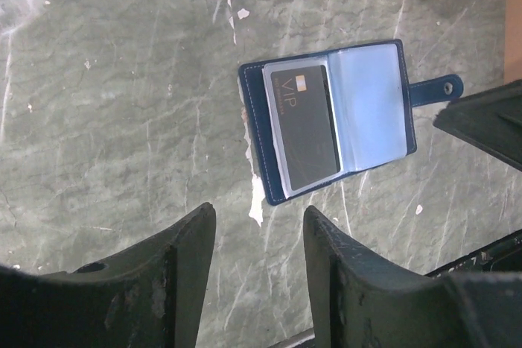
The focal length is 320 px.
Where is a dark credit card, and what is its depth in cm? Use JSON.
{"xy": [303, 127], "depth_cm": 23.9}
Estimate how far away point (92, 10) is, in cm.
18.3
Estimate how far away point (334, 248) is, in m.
0.092
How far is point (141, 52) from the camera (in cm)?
19.6
